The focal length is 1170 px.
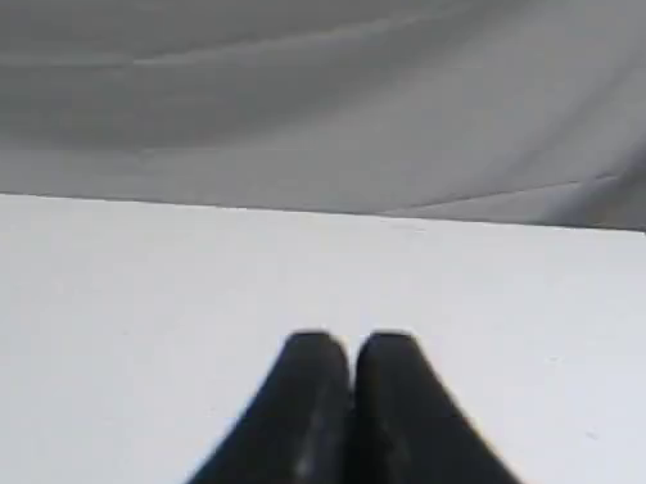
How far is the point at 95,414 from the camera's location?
0.514 metres

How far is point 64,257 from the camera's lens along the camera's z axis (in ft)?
2.070

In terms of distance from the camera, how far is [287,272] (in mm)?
636

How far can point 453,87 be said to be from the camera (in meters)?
1.146

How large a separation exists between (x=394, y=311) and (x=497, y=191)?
0.603 metres

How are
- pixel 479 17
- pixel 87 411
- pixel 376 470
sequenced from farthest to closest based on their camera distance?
pixel 479 17
pixel 87 411
pixel 376 470

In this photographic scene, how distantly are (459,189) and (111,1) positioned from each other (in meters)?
0.391

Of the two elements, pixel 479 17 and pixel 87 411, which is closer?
pixel 87 411

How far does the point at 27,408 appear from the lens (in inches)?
20.15

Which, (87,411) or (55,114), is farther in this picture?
(55,114)

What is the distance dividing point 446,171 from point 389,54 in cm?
13.7

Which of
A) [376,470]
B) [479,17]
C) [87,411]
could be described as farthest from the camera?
[479,17]

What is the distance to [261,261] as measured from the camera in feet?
2.120

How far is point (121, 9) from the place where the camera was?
3.557 feet

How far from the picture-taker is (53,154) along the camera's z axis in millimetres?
1174

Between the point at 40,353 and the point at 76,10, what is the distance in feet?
1.971

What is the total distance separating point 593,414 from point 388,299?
12.7cm

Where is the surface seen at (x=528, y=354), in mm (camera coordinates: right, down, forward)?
(101, 55, 582)

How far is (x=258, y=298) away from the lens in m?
0.609

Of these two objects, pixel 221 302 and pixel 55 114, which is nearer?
pixel 221 302

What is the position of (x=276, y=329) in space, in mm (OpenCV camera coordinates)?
(-23, 43, 585)

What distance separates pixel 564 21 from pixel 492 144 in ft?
0.463

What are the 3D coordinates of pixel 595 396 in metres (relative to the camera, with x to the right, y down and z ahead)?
(0.128, 0.072, 0.556)
